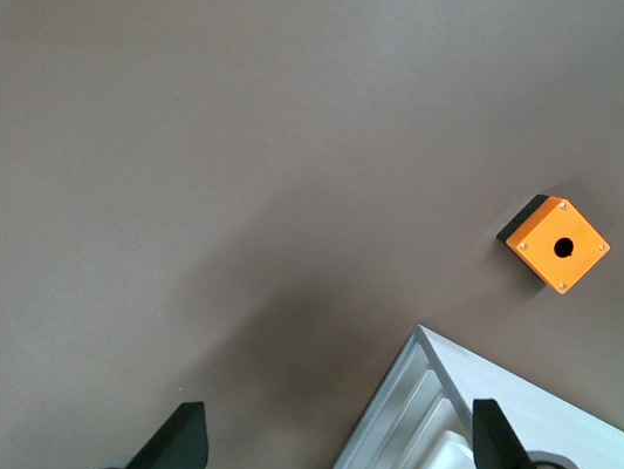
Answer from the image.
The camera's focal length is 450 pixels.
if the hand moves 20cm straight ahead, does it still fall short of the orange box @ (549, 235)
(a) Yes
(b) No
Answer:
a
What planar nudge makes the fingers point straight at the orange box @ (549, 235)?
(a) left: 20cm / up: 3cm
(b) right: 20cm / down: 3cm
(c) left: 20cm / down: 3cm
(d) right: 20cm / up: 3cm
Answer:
d
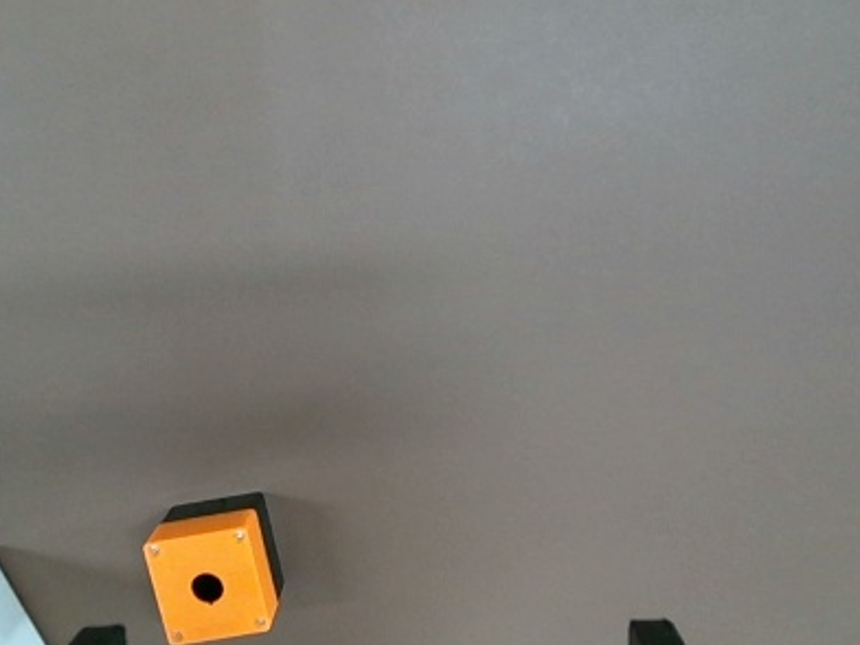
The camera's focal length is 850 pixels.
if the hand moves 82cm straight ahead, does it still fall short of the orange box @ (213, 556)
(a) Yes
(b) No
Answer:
b
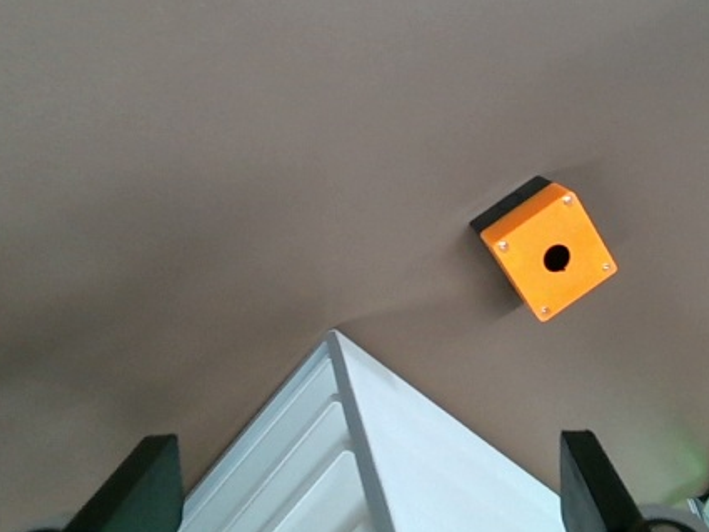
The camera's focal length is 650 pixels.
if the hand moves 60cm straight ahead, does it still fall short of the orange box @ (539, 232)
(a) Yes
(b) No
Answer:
b
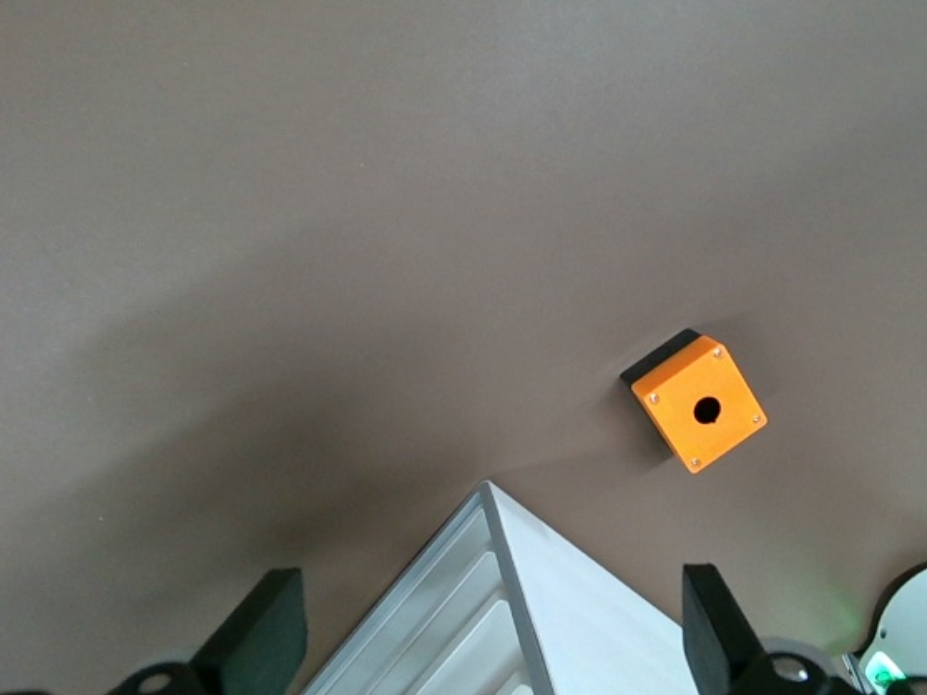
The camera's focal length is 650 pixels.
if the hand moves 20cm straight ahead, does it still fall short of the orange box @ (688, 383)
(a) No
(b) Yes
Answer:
b
